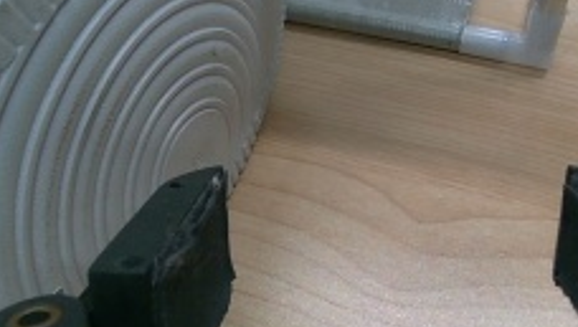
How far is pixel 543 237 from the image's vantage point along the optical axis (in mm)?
169

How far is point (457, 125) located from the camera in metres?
0.197

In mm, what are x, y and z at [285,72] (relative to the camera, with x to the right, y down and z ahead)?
(-1, -36, 222)

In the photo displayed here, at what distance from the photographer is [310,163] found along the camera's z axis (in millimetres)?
196

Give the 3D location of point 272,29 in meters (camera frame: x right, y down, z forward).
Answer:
(-0.005, -0.045, 0.185)

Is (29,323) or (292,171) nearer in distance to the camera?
(29,323)

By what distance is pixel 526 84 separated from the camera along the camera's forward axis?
0.667 ft

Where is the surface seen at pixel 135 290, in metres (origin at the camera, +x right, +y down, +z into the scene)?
(-0.018, 0.015, 0.068)

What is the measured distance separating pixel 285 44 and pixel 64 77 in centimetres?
13.1

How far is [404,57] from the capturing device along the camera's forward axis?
218 mm

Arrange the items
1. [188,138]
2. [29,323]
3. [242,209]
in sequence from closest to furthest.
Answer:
1. [29,323]
2. [188,138]
3. [242,209]

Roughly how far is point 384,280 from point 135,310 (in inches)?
4.40

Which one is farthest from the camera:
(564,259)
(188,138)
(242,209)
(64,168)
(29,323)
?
(242,209)

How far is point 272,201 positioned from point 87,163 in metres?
0.078

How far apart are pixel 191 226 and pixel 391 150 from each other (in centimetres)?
12.5

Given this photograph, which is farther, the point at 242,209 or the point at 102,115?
the point at 242,209

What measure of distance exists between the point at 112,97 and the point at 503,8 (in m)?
0.173

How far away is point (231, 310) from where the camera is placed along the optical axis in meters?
0.170

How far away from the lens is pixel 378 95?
20.9 cm

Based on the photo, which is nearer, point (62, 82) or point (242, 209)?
point (62, 82)

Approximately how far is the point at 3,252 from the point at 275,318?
8.2 centimetres

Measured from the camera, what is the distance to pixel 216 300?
9.0cm

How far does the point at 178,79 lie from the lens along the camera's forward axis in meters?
0.143
